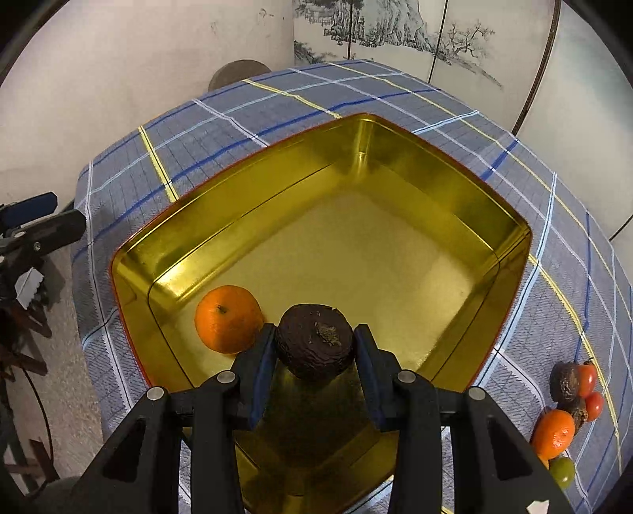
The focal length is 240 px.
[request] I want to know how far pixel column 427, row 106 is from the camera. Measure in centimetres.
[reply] Estimated at 31.2 centimetres.
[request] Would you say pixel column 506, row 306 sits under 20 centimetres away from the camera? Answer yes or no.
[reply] yes
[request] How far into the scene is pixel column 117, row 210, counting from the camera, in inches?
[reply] 7.6 inches from the camera.
